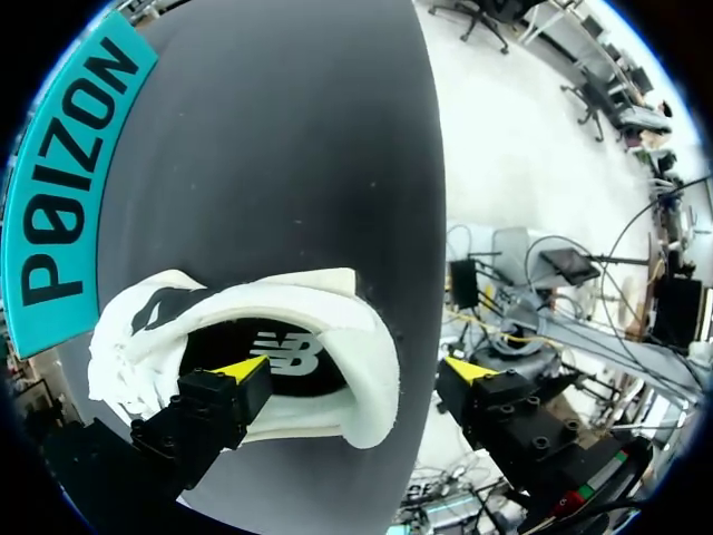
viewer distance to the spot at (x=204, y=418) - 5.1 centimetres
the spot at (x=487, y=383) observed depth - 6.5 centimetres
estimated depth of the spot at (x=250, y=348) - 14.0 centimetres
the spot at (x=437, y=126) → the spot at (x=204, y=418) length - 25.7 centimetres
